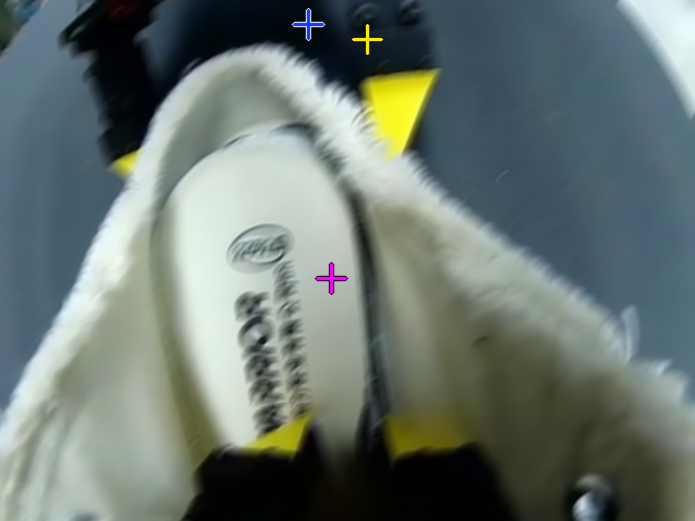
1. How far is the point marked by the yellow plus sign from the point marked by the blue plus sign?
7.3 centimeters
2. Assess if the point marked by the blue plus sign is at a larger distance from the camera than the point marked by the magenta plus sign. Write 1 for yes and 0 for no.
1
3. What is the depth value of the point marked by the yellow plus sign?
8.8 centimeters
